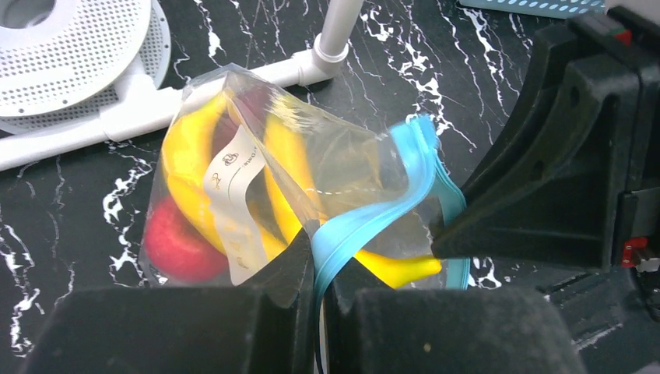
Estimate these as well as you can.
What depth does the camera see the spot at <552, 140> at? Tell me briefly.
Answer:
The camera depth at the spot at <552, 140> is 13.0 cm.
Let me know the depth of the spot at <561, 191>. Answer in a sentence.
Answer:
Measured from the camera, the spot at <561, 191> is 14.1 cm away.
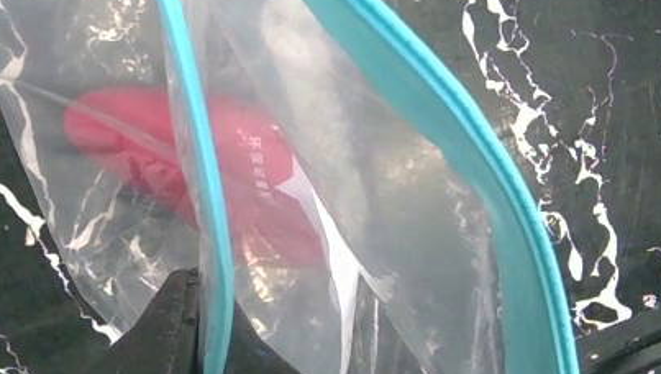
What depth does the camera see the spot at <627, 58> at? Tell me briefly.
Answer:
The camera depth at the spot at <627, 58> is 33.7 cm.
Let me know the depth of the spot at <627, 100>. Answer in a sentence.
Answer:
Measured from the camera, the spot at <627, 100> is 34.0 cm away.
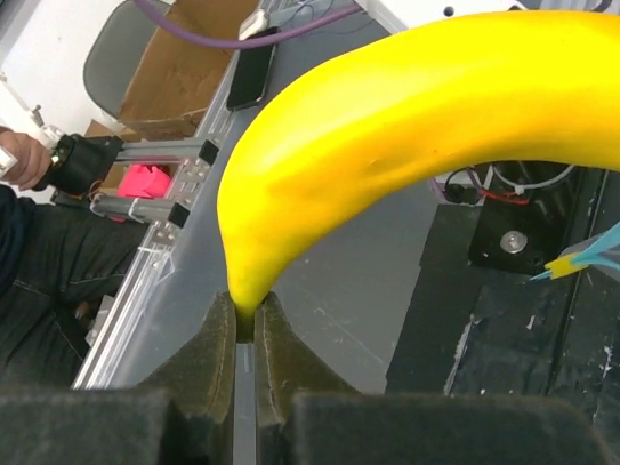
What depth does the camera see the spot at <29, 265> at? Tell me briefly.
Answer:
The camera depth at the spot at <29, 265> is 90.1 cm.
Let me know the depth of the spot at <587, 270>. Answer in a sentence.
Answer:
Measured from the camera, the spot at <587, 270> is 38.9 cm away.
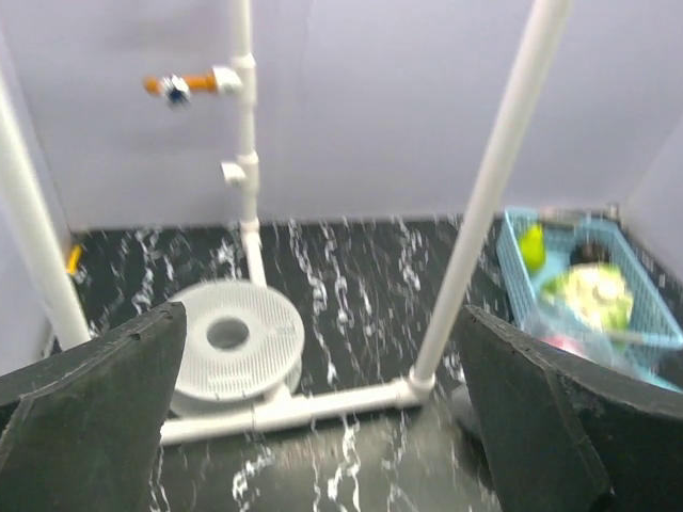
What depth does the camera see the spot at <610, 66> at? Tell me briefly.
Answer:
The camera depth at the spot at <610, 66> is 84.5 cm.
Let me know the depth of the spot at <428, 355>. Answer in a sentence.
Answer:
Measured from the camera, the spot at <428, 355> is 55.8 cm away.
